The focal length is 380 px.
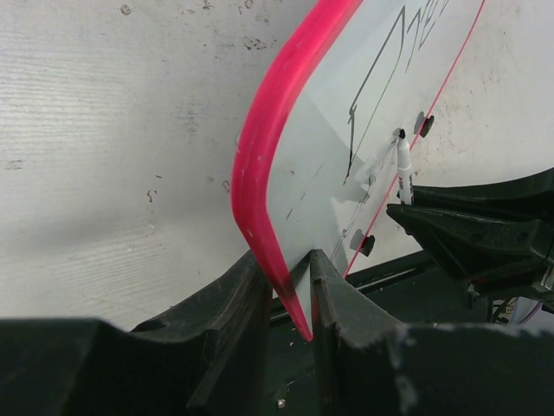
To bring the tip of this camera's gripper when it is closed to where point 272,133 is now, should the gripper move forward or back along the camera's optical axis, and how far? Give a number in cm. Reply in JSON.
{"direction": "back", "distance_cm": 8.0}

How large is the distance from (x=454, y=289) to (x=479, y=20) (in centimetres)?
36.6

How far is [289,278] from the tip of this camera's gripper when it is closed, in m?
0.025

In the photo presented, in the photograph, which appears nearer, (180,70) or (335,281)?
(335,281)

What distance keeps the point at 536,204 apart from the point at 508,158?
383mm

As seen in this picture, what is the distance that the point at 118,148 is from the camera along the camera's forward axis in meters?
0.271

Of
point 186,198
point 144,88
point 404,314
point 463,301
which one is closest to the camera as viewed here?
point 144,88

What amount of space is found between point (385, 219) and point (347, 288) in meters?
0.337

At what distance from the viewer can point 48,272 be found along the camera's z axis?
255 mm

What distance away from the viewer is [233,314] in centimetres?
8.2

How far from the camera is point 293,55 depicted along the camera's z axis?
65 mm

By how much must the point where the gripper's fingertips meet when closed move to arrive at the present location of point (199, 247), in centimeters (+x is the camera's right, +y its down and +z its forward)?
(-6.7, 1.3, 15.8)

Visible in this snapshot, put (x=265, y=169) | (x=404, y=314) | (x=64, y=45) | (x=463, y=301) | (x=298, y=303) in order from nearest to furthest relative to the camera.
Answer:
(x=265, y=169), (x=298, y=303), (x=64, y=45), (x=404, y=314), (x=463, y=301)

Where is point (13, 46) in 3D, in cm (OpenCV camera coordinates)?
(-15.9, -9.8, 23.6)

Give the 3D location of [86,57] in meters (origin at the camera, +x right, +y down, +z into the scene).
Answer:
(-0.125, -0.100, 0.256)

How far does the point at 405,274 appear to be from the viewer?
44.9cm

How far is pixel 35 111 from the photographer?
244 mm

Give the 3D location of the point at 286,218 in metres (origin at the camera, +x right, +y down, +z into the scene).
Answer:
(0.003, 0.003, 0.103)

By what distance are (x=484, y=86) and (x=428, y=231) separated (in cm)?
33.5

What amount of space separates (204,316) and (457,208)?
246 millimetres

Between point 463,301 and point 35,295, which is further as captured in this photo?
point 463,301

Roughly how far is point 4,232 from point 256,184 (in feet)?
0.770

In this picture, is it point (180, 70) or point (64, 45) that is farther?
point (180, 70)

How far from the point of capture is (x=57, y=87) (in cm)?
24.9

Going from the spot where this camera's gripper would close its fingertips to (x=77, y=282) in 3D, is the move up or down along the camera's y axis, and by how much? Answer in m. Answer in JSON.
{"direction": "down", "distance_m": 0.033}

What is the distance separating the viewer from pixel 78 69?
25.4cm

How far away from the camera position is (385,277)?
0.430m
